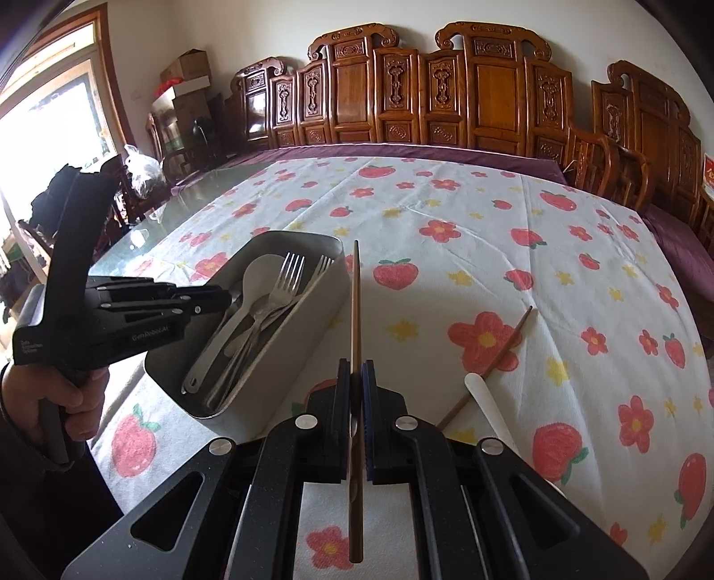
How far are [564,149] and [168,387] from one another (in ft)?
4.513

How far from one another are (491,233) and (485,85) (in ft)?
3.307

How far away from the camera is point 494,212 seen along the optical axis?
1.214ft

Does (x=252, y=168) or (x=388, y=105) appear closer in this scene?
(x=252, y=168)

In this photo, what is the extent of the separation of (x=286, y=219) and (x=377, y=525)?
0.432 metres

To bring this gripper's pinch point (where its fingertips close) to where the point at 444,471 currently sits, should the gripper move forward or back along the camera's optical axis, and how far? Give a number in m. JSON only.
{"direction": "back", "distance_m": 0.071}

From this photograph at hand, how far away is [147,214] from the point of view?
125.5cm

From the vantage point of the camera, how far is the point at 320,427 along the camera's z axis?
0.077 metres

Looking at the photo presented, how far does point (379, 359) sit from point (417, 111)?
1221 mm

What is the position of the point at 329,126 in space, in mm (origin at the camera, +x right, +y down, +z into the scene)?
(-137, -923, 1242)

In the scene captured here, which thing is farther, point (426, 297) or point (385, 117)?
point (385, 117)

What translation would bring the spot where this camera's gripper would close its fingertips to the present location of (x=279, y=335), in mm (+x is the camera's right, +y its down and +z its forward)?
(-55, -12, 60)

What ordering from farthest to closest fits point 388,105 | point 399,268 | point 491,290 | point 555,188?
point 388,105, point 555,188, point 399,268, point 491,290

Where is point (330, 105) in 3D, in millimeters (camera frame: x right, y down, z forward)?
(-134, -1028, 1171)

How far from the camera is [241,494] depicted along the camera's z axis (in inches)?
2.39

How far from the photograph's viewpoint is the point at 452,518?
4.3 cm

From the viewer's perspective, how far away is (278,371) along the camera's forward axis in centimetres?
19.6

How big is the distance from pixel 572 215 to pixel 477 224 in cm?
20.6

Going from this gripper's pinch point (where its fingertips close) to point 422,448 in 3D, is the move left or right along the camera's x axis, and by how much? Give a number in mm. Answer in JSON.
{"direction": "right", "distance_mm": 18}

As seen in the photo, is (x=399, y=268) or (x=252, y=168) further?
(x=252, y=168)

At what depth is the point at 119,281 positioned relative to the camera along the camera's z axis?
6.34 inches

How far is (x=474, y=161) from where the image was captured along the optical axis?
834 mm

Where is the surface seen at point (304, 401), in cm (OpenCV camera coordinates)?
(-4.1, 8.0, 20.7)

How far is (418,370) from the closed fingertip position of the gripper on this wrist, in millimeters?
98

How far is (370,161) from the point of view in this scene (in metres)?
0.604

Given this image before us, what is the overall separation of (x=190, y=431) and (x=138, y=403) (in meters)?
0.093

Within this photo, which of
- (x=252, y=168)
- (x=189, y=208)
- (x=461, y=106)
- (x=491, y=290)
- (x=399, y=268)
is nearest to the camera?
(x=491, y=290)
